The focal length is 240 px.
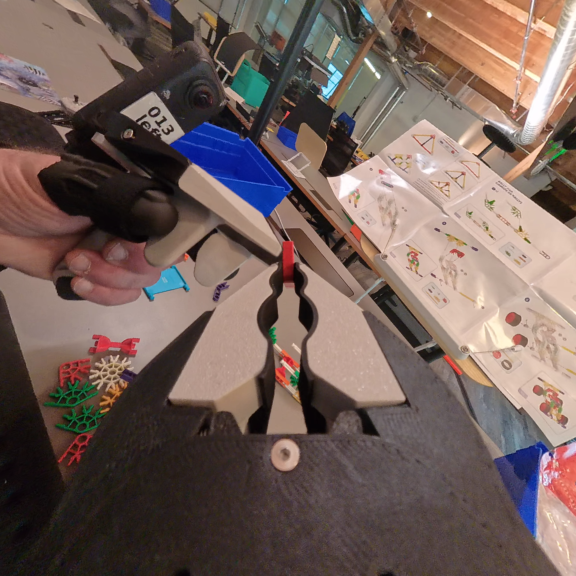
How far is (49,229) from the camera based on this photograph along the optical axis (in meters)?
0.147

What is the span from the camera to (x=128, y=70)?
1091 mm

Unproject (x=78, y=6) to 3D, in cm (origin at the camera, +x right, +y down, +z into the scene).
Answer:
(-115.5, -155.4, 133.4)

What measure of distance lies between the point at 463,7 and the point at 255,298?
22.609 feet

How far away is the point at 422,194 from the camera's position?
0.476 m

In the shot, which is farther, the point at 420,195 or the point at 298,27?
the point at 298,27

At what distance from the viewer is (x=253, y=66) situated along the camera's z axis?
379.3 cm

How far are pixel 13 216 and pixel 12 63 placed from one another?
36.46 inches

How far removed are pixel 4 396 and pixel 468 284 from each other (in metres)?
0.590

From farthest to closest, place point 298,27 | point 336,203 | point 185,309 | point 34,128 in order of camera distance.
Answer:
1. point 336,203
2. point 298,27
3. point 34,128
4. point 185,309

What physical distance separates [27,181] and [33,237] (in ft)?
0.127

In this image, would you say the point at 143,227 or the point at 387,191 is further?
the point at 387,191

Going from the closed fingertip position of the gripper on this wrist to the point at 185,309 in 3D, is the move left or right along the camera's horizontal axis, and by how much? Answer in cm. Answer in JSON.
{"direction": "left", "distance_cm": 15.1}

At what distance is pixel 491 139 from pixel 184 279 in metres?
3.854

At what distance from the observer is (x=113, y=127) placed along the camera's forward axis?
0.133 m

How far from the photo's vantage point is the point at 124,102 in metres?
0.170

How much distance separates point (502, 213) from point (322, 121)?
1.852 metres

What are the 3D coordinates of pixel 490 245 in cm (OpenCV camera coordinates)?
(35.7, -7.5, 42.6)

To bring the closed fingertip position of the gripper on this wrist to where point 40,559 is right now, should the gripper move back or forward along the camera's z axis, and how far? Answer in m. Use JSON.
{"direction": "back", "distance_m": 0.113}

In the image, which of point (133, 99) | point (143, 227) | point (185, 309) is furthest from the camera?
point (185, 309)

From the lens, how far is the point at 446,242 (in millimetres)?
441

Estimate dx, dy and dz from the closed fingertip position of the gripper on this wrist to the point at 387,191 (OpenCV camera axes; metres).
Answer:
(0.202, -0.181, 0.339)

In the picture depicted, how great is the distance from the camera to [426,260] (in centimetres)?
43.4

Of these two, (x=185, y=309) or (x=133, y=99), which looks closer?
(x=133, y=99)

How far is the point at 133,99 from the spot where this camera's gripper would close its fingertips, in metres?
0.161

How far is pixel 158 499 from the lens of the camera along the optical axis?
0.043m

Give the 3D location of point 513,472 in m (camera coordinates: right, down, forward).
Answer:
(0.423, 0.347, 0.453)
